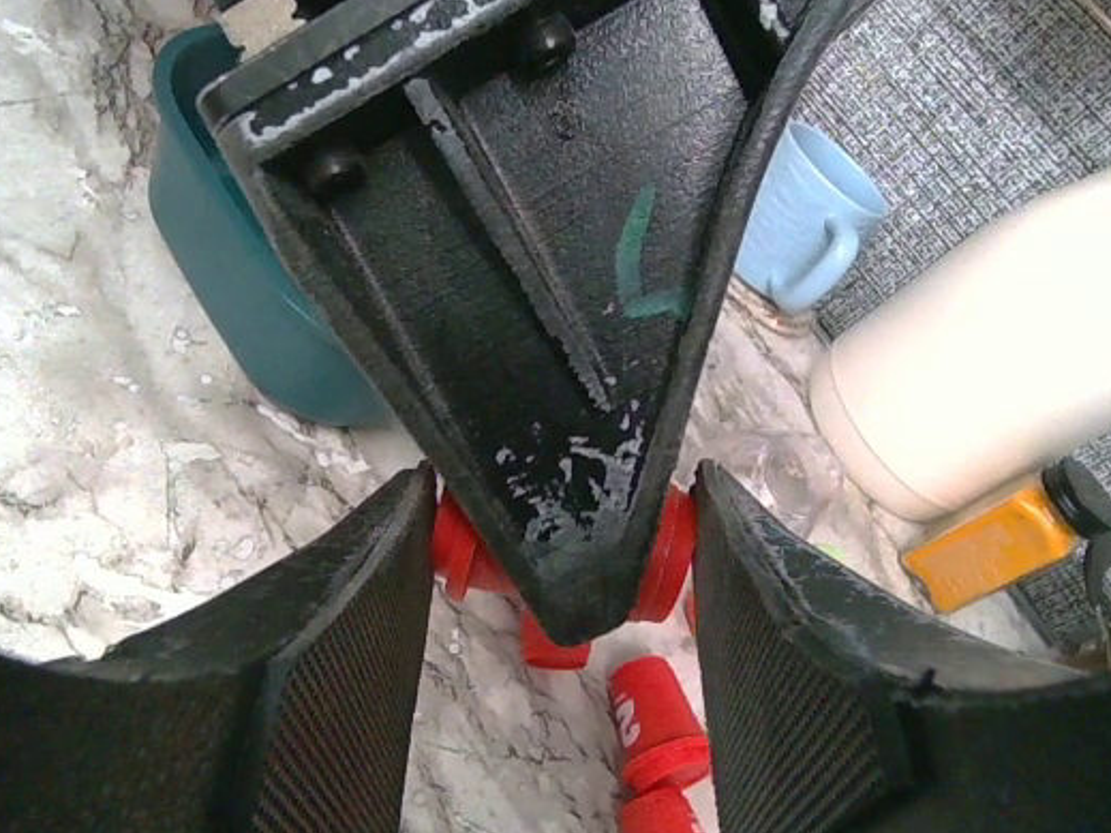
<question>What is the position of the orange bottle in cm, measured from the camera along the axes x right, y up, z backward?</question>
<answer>[23.4, -6.8, -43.1]</answer>
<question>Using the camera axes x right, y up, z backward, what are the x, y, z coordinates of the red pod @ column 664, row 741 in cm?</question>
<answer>[3.1, -12.2, -29.3]</answer>
